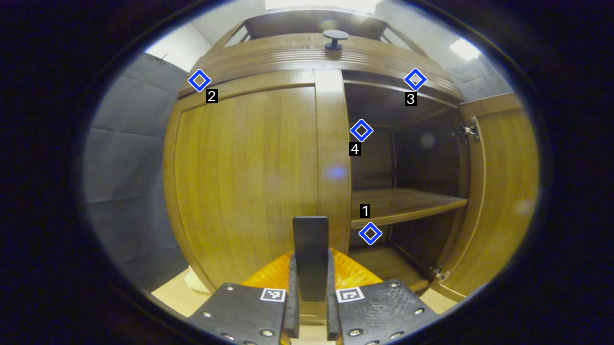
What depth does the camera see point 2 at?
15.8 cm

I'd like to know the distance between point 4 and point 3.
34.0 cm

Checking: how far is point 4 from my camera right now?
50.7 cm

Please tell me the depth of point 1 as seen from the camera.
53.0 cm

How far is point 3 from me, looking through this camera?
16.8 cm

